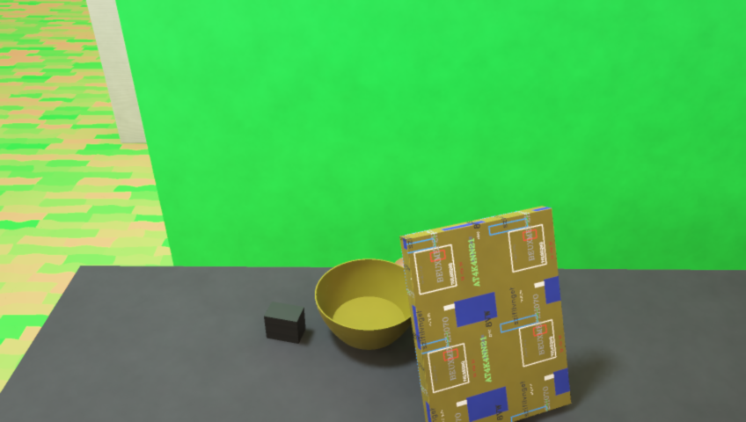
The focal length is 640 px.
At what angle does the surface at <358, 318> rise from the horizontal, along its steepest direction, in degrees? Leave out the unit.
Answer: 0
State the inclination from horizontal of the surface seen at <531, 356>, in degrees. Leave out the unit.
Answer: 65
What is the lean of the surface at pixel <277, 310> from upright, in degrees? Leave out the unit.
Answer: 90
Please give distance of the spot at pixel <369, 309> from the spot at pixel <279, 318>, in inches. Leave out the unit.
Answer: 4.4
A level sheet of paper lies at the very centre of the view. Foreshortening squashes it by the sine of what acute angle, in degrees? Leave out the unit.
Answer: 34
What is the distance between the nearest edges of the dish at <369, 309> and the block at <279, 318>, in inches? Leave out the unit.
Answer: 0.6
